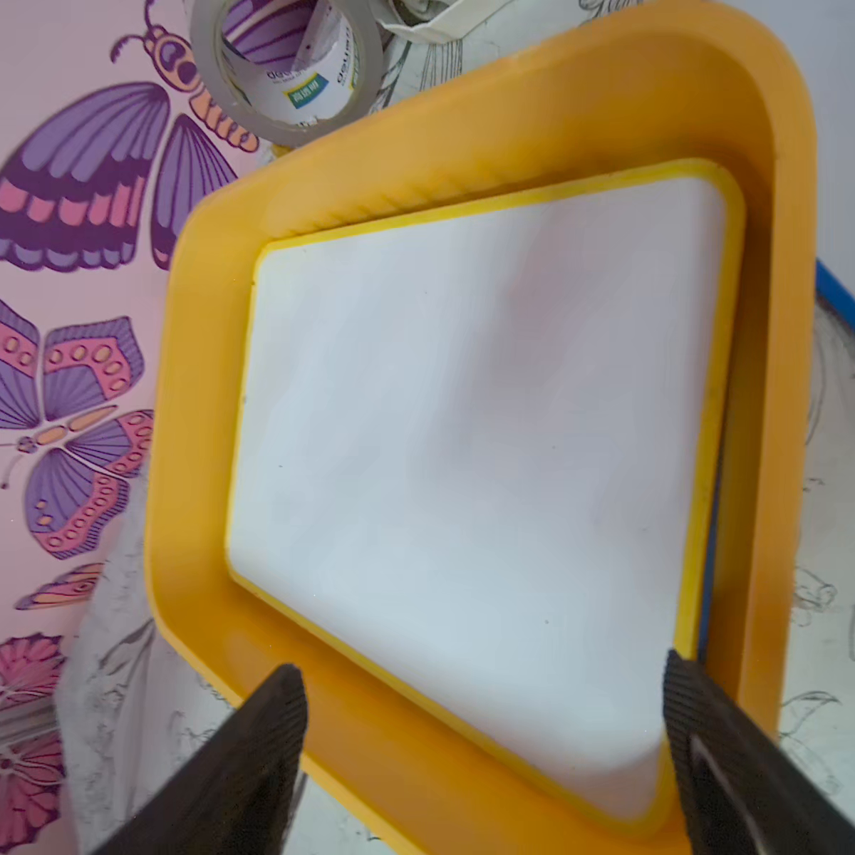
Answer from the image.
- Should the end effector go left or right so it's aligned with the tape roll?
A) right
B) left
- B
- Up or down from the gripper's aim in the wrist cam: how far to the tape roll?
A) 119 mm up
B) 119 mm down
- A
